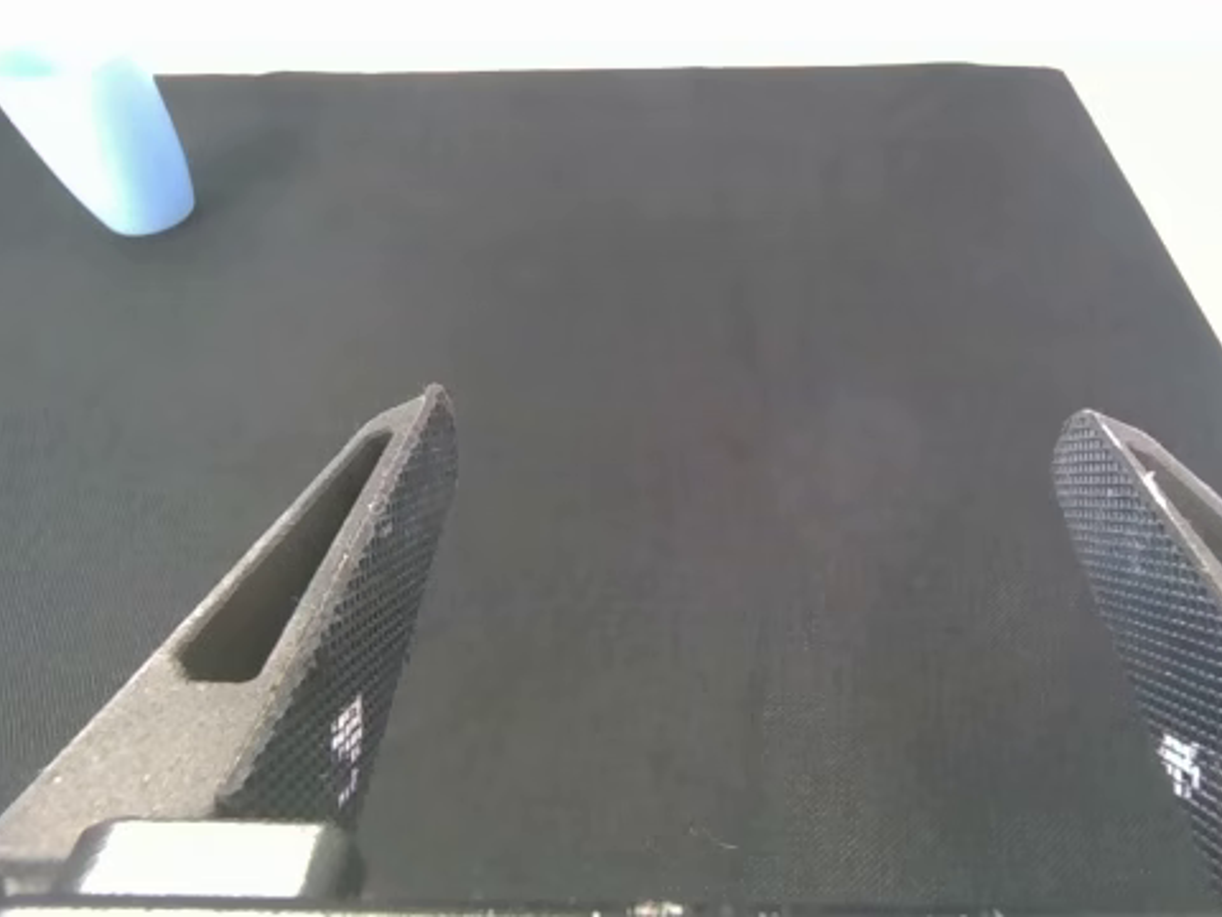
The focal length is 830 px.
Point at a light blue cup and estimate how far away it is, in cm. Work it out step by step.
Pixel: (103, 141)
Endpoints: (50, 166), (153, 84)
Apparent span = sqrt((153 - 50)^2 + (166 - 84)^2) = 132 px
Real span: about 7.5 cm
Distance = focal length * real span / apparent span = 830 * 7.5 / 132 = 47.2 cm
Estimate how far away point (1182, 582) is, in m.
0.10
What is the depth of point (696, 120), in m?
0.57
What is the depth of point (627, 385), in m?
0.41
